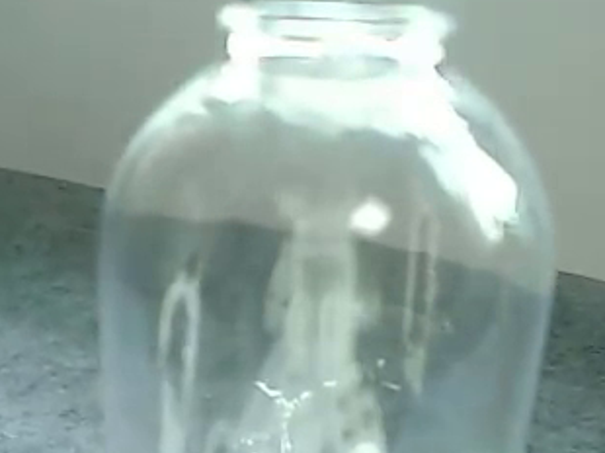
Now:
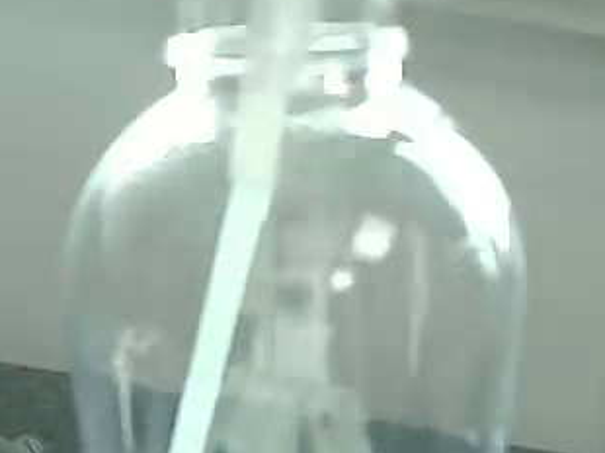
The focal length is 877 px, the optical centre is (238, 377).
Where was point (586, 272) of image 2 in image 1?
out of view
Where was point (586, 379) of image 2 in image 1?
out of view
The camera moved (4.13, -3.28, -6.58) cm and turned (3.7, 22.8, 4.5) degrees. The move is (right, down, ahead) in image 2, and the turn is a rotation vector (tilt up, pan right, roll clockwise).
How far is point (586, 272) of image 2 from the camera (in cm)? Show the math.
Same point in image 1: out of view, so can't triangulate
Estimated depth: about 49.6 cm
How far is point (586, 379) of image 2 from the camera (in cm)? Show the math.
Same point in image 1: out of view, so can't triangulate
Estimated depth: about 52.7 cm
